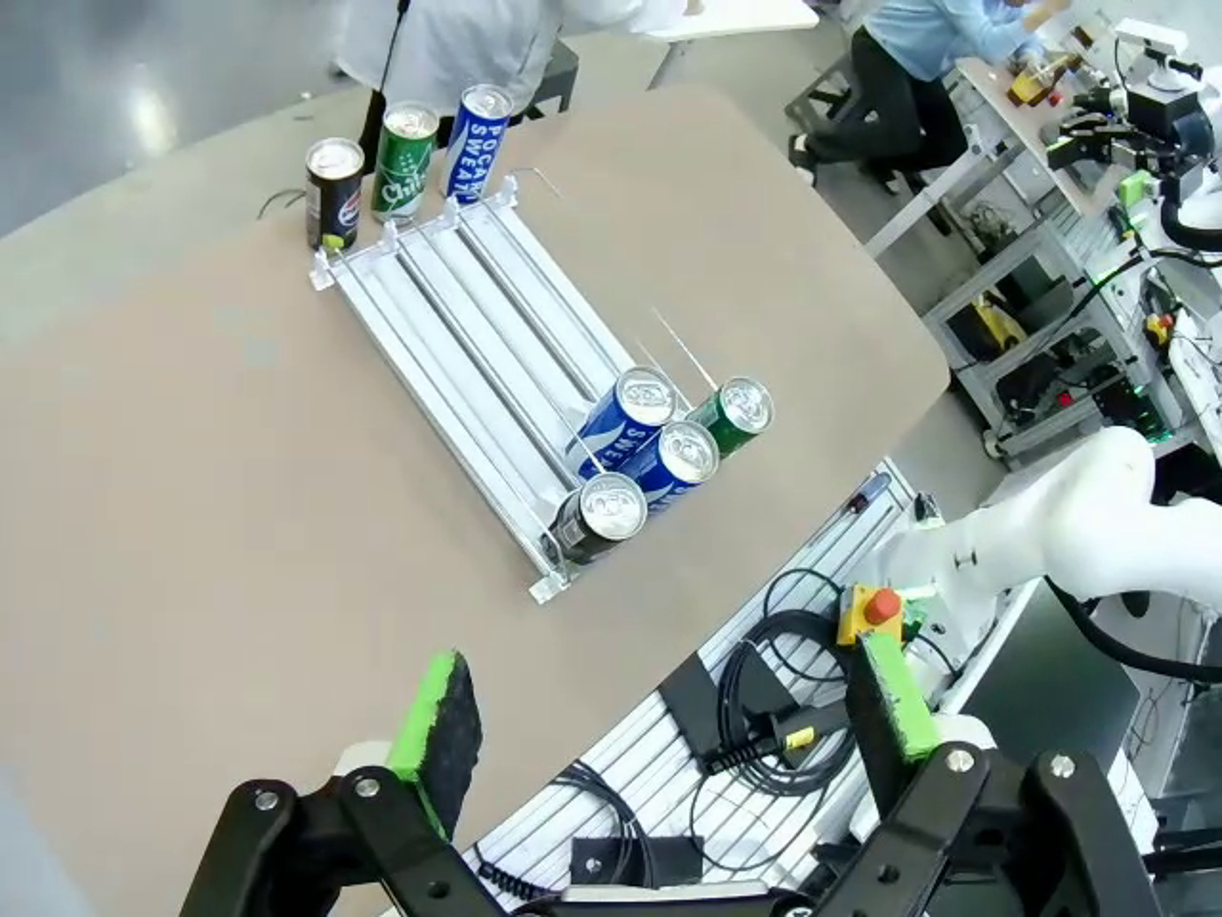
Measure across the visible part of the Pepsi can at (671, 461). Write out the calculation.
Actual span ~ 4.8 cm
Endpoints: (654, 436), (690, 488)
Span in the image = sqrt((690 - 654)**2 + (488 - 436)**2) = 63 px
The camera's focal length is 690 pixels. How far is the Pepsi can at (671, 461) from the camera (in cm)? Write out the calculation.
Distance = focal length * actual span / span in the image = 690 * 4.8 / 63 = 52.6 cm
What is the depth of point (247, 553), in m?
0.512
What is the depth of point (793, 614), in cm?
85.1
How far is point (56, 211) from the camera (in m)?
1.299
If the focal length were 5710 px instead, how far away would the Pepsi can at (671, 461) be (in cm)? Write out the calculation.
Distance = focal length * actual span / span in the image = 5710 * 4.8 / 63 = 435.0 cm
